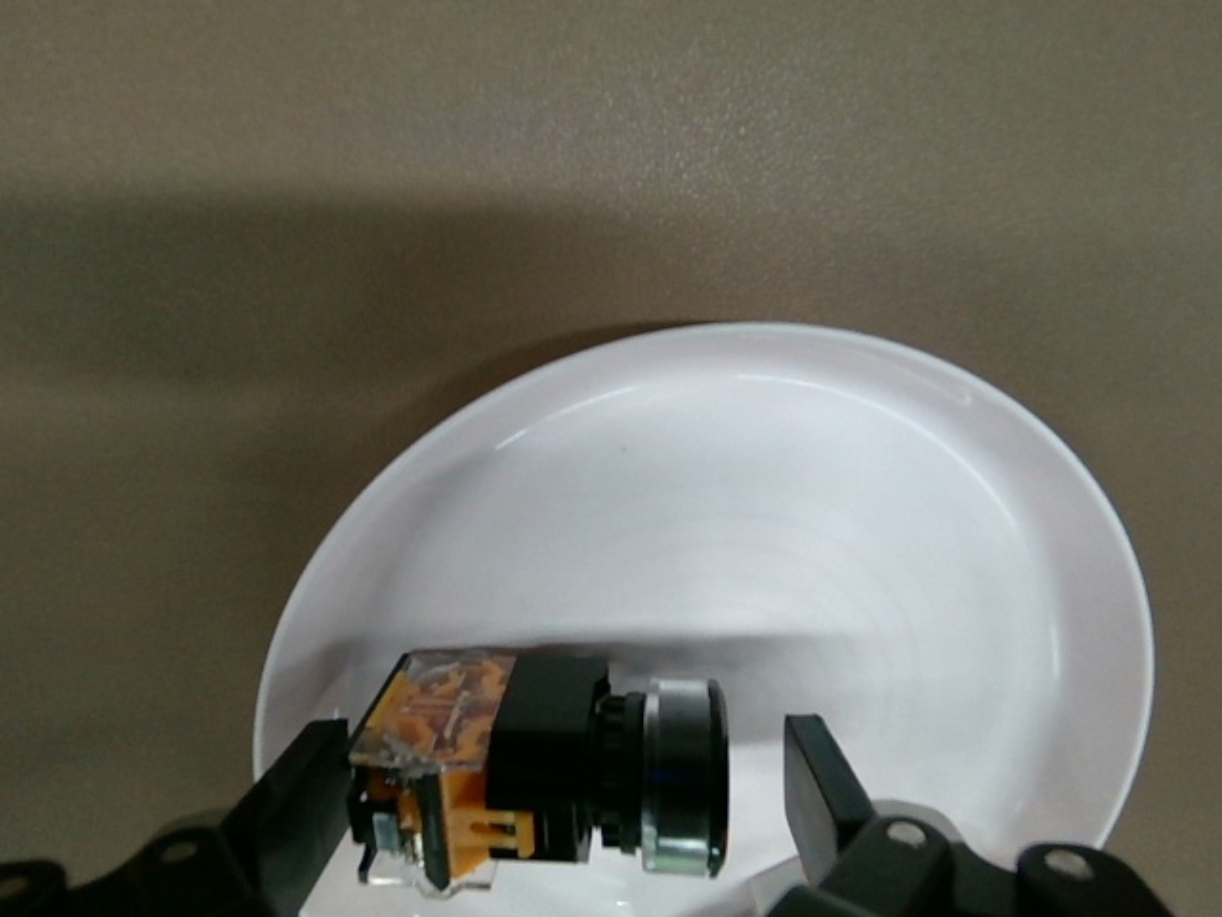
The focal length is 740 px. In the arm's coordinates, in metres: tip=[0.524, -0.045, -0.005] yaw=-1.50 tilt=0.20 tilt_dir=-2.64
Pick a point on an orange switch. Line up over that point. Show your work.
Orange switch: pixel (537, 763)
Where the gripper would land: (566, 730)
Error right in the picture ≈ -0.006 m
Error up in the picture ≈ 0.019 m (measured in the arm's xy plane; from this camera angle, the point appears below the landing spot)
Picture right, in the arm's axes = (cos(yaw), sin(yaw)) = (cos(-1.50), sin(-1.50)) = (0.071, -0.997)
Picture up, in the arm's axes = (-sin(yaw), cos(yaw)) = (0.997, 0.071)
Move = error right × picture right + error up × picture up = -0.006 × (0.071, -0.997) + 0.019 × (0.997, 0.071) = (0.019, 0.007) m
New position = tip + move = (0.524, -0.045) + (0.019, 0.007) = (0.543, -0.038) m
Distance to move = √(0.019² + 0.007²) = 0.02025 m
Lined up already (within 0.02 m)? 0.02025 ≥ 0.02, so no
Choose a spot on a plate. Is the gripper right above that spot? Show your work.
Plate: pixel (860, 518)
Where the gripper would land: (566, 730)
Error right in the picture ≈ 0.062 m
Error up in the picture ≈ 0.049 m
Picture right, in the arm's axes = (cos(yaw), sin(yaw)) = (cos(-1.50), sin(-1.50)) = (0.071, -0.997)
Picture up, in the arm's axes = (-sin(yaw), cos(yaw)) = (0.997, 0.071)
Move = error right × picture right + error up × picture up = 0.062 × (0.071, -0.997) + 0.049 × (0.997, 0.071) = (0.053, -0.058) m
New position = tip + move = (0.524, -0.045) + (0.053, -0.058) = (0.577, -0.103) m
Distance to move = √(0.053² + (-0.058)²) = 0.079 m
Lined up (within 0.02 m)? 0.079 ≥ 0.02, so no
